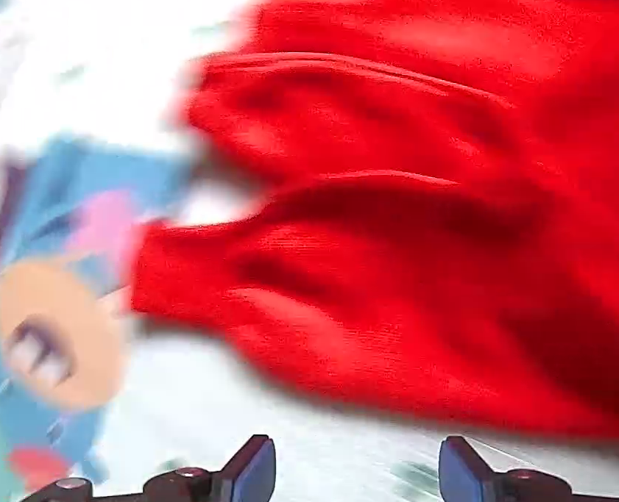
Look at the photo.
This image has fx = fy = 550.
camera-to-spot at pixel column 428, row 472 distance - 27.2 cm
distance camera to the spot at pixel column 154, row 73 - 37.1 cm
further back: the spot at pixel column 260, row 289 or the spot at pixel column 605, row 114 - the spot at pixel column 260, row 289
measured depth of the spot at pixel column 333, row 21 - 30.4 cm
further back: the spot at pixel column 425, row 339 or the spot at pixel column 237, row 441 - the spot at pixel column 237, row 441
